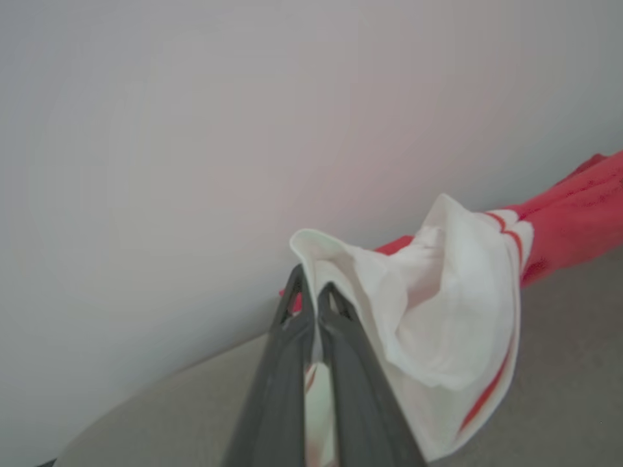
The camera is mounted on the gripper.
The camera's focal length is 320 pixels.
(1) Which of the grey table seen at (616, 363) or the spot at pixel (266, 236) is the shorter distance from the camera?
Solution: the grey table seen at (616, 363)
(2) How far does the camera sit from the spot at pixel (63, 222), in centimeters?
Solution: 32.1 centimeters
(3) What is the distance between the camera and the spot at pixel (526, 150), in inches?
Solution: 15.6 inches
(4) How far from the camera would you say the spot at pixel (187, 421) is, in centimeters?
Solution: 30.1 centimeters
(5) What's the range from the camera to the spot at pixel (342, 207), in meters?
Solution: 0.384 meters
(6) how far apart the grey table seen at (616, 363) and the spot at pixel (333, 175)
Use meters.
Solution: 0.302 meters
